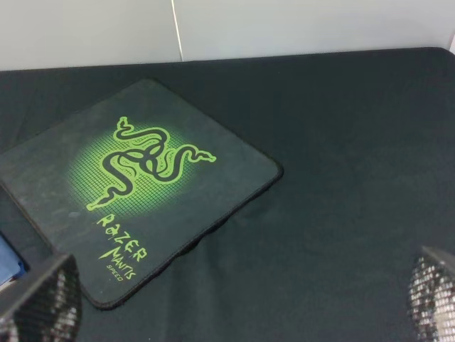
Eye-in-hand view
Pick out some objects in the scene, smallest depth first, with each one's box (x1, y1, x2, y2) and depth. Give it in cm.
1. blue object: [0, 236, 25, 285]; 41.4 cm
2. black green mouse pad: [0, 81, 282, 309]; 49.0 cm

